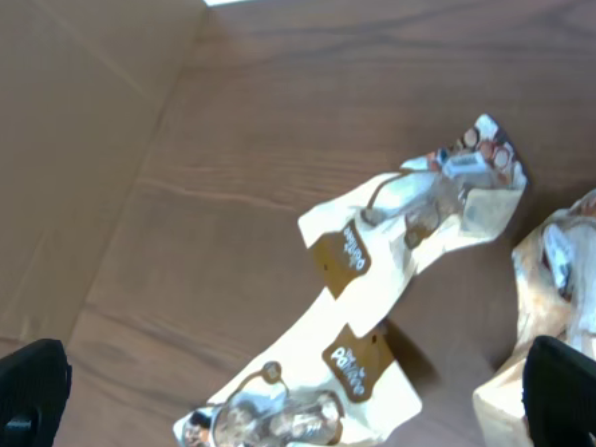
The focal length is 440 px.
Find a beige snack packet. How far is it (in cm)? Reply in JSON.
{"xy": [433, 209], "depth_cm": 40.7}
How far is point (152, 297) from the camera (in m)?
0.563
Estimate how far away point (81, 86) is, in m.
0.586
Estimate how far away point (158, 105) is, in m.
0.696
